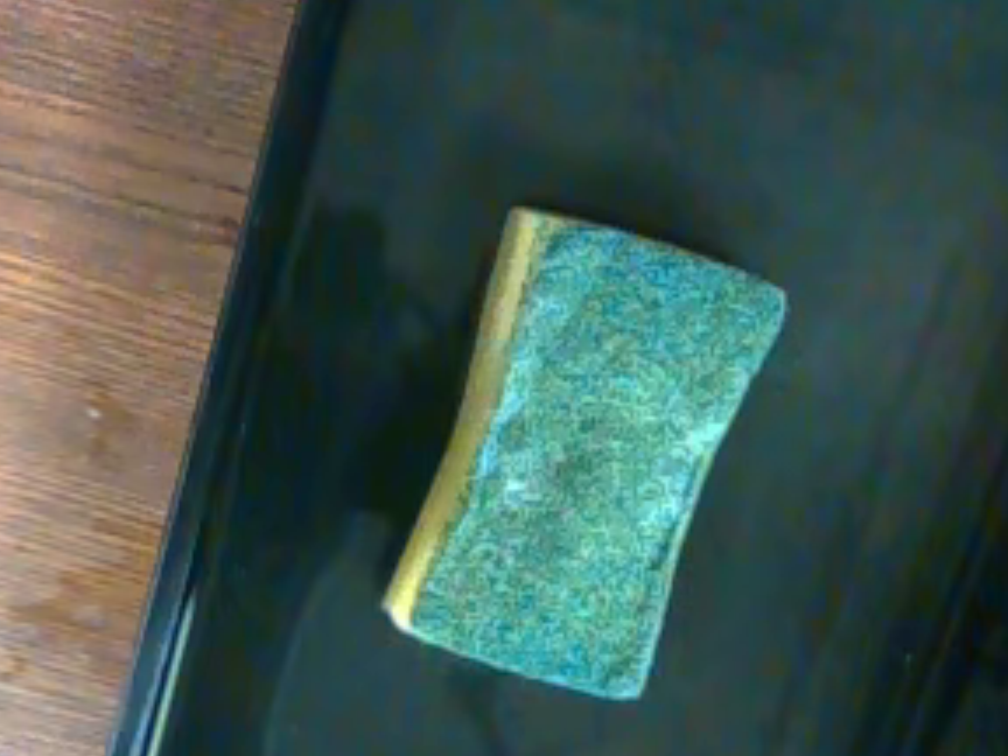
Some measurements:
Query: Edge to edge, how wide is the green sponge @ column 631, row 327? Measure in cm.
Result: 5.2 cm
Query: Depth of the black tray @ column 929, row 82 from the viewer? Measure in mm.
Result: 248 mm
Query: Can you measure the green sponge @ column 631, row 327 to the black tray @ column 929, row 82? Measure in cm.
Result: 9.1 cm
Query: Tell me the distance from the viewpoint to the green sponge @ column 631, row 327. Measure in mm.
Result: 231 mm
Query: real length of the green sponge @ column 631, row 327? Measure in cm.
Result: 9.3 cm
